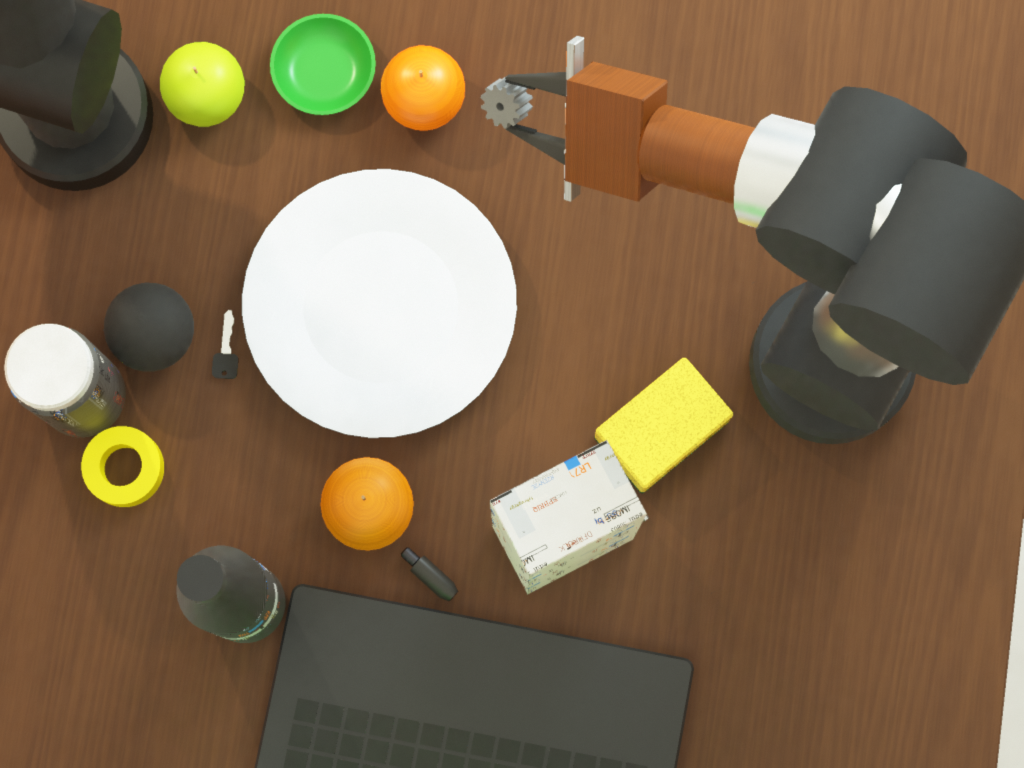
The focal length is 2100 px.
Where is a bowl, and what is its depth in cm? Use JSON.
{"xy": [322, 64], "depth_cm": 164.8}
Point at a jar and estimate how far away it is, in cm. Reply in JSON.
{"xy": [65, 380], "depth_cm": 147.9}
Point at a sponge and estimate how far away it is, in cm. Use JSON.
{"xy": [664, 424], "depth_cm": 156.7}
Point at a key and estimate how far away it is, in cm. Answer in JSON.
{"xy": [225, 355], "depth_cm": 160.9}
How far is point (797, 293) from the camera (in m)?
1.584
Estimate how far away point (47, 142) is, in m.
1.599
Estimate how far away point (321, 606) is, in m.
1.567
